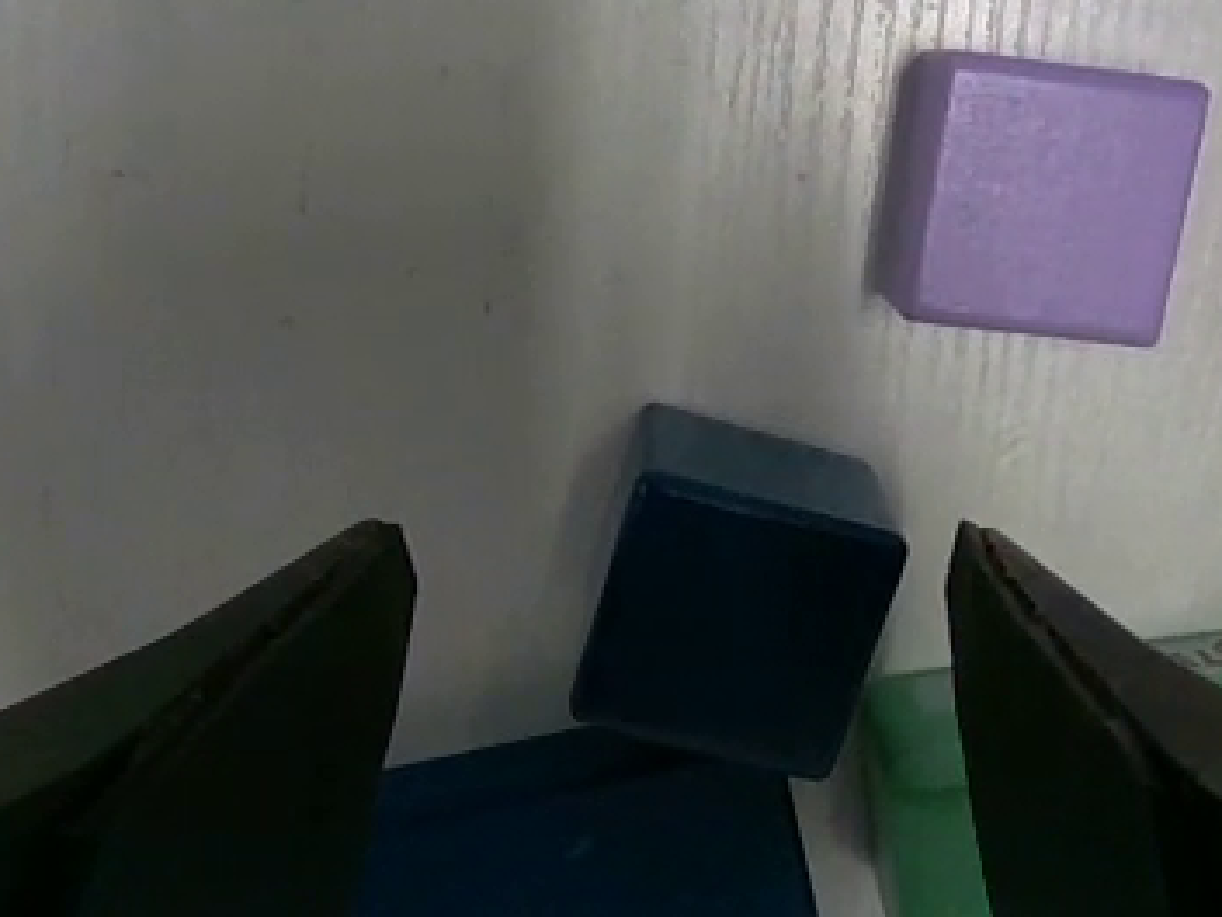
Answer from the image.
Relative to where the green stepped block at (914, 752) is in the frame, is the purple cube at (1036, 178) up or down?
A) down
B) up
B) up
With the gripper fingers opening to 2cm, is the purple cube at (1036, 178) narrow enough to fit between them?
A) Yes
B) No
B) No
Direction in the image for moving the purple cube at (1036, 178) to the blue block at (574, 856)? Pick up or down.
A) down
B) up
A) down
